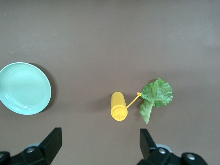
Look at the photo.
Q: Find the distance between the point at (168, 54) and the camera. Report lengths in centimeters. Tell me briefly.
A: Depth: 48.1 cm.
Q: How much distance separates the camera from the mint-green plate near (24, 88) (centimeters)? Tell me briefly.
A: It's 50.0 cm away.
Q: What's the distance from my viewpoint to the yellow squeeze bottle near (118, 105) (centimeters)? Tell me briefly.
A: It's roughly 37.7 cm from the lens.
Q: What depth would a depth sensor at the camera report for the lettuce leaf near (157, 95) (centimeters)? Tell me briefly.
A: Close to 49.1 cm.
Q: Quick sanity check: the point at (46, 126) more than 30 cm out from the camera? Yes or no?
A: yes
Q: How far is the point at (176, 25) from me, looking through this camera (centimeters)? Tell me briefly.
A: 46.0 cm.
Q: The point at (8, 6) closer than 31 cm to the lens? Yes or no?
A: no
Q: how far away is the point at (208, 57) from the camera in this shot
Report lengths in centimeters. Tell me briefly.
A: Around 48.4 cm.
